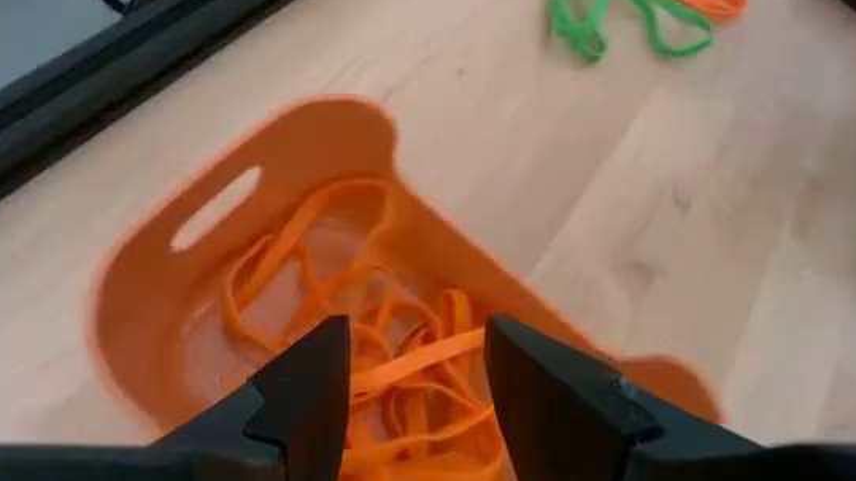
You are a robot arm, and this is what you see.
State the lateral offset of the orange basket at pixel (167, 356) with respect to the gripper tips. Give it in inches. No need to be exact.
3 in to the left

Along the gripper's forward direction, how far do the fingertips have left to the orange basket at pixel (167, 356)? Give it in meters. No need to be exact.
approximately 0.04 m

